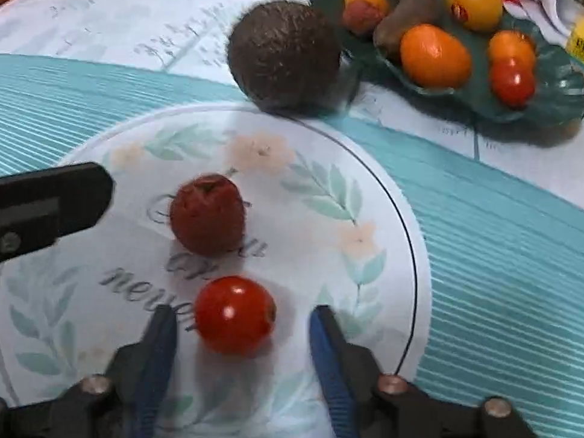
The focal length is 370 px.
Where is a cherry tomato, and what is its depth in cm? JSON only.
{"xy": [235, 315], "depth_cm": 11.4}
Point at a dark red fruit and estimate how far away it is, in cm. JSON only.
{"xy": [208, 212], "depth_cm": 13.7}
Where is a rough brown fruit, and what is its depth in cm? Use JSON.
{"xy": [284, 56], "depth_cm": 16.3}
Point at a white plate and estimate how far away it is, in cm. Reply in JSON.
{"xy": [366, 190], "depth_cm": 16.7}
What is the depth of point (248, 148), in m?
0.187
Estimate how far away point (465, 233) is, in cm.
14.9
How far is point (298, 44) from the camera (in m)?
0.160
